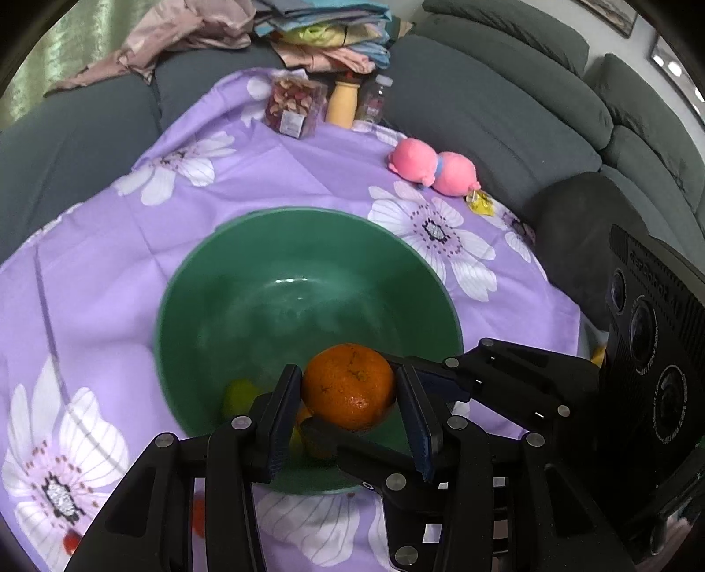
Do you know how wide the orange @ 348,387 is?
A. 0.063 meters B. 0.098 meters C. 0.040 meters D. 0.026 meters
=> C
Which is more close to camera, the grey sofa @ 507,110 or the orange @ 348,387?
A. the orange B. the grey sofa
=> A
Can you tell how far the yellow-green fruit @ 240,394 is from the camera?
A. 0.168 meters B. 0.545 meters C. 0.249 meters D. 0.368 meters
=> A
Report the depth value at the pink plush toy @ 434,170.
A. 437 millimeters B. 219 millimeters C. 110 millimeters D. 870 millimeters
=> A
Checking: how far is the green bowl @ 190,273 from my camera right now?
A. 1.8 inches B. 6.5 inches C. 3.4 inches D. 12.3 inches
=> B
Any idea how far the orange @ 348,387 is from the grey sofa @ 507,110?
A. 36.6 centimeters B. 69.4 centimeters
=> B
